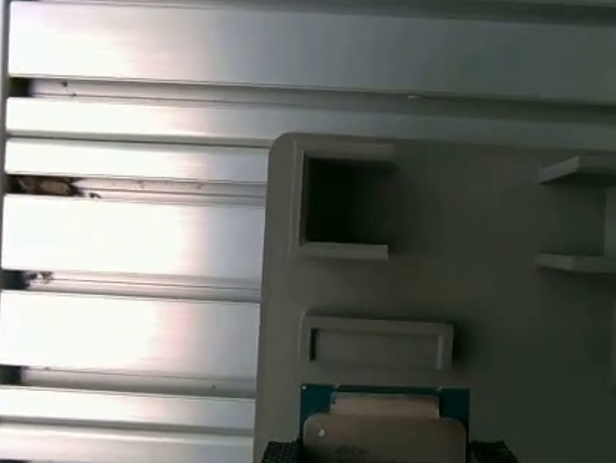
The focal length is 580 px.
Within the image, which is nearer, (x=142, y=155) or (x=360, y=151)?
(x=360, y=151)

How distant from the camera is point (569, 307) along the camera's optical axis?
22.4 cm

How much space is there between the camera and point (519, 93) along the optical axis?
23.1 centimetres

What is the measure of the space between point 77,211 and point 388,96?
136 millimetres

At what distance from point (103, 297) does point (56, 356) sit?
32 mm

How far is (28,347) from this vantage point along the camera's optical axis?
0.249 m

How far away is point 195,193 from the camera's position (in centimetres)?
24.4

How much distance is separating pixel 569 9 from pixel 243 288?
0.174 metres

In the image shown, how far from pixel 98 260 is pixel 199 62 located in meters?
0.091

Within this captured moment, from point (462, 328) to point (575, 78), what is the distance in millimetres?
111

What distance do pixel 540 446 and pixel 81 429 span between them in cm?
18.9

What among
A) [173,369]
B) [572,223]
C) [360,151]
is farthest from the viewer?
[173,369]

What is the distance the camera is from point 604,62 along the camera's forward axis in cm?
22.8

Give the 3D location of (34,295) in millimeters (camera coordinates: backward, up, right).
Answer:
(-248, -27, -112)

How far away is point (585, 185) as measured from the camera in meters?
0.217

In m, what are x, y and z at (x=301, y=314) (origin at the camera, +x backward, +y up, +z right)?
(-0.232, -0.033, -0.002)

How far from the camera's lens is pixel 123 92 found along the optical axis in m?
0.247

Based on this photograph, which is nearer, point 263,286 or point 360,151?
point 360,151

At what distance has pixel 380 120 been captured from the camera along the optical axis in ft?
0.773

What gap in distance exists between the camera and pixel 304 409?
15.3 cm

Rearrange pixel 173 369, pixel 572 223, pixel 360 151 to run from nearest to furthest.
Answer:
pixel 360 151 → pixel 572 223 → pixel 173 369

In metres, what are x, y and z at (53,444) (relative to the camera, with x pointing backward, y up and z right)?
(-0.249, -0.089, -0.106)
